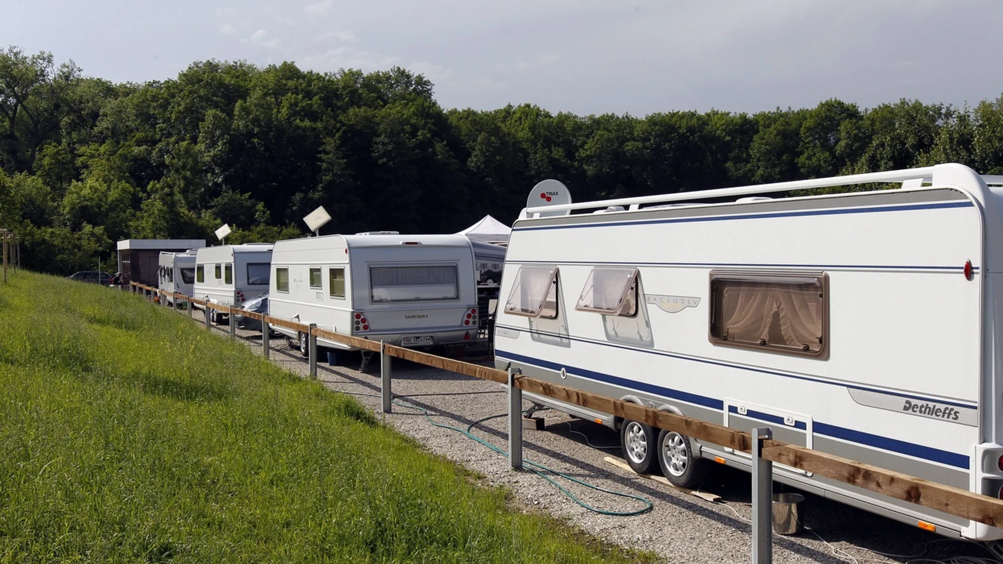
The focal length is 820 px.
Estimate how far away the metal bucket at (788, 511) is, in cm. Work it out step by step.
Opposite edges: (788, 492), (788, 535)
True size ≈ 30.9 cm
Size in the image = 535 − 492 = 43 px
Distance from the camera = focal length × true size ÷ size in the image = 820 × 30.9 ÷ 43 = 589.3 cm
